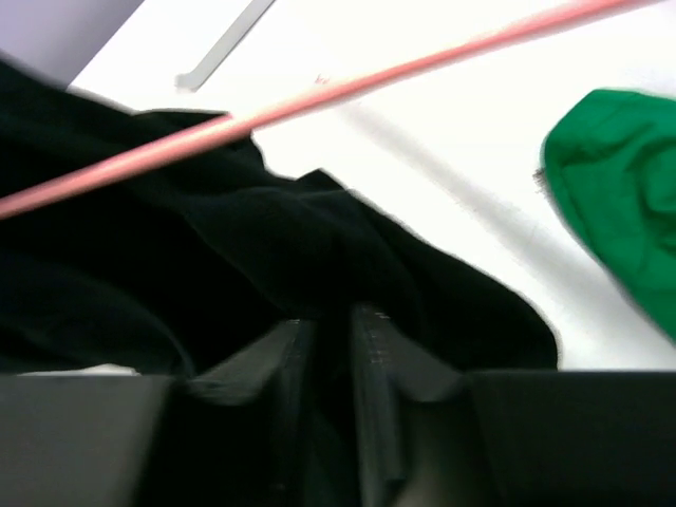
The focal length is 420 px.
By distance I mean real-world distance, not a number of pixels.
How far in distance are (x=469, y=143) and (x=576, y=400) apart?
289 mm

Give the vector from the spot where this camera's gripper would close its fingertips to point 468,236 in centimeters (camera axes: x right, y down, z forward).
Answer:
(8.9, -3.1, 12.7)

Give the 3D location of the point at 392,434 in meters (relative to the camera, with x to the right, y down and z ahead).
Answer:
(0.007, 0.023, 0.052)

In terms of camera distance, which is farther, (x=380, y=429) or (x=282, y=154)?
(x=282, y=154)

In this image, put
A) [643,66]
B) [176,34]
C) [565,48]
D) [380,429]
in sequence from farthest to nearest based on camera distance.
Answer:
[176,34] > [565,48] > [643,66] > [380,429]

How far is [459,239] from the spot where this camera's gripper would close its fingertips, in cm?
15.6

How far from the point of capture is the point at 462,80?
31.1 cm

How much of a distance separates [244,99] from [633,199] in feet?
1.024

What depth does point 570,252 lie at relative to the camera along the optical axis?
25.2 cm

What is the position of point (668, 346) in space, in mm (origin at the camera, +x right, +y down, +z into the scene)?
(180, 52, 222)

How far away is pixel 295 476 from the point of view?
3.14 inches

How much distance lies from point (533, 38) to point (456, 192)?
0.131m

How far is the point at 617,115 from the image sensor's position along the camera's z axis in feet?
0.789

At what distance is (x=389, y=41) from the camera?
34.6 cm

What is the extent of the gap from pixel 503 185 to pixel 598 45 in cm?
11.9

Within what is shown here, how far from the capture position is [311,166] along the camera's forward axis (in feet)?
1.101

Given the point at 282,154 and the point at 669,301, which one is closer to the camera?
the point at 669,301

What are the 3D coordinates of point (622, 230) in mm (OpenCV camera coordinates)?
(163, -12, 232)

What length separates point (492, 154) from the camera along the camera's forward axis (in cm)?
28.7

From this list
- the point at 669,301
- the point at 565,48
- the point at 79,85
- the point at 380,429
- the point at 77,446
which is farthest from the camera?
the point at 79,85

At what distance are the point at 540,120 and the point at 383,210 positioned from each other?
0.122 meters

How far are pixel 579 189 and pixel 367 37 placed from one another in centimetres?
21.7

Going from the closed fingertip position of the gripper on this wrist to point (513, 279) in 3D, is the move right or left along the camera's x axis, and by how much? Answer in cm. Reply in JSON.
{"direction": "right", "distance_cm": 11.2}

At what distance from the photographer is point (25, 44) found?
0.465 m

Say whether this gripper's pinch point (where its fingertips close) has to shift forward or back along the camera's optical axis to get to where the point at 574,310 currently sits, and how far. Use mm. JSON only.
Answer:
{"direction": "forward", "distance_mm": 93}

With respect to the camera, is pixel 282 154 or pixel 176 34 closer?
pixel 282 154

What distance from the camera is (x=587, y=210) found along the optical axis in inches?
9.64
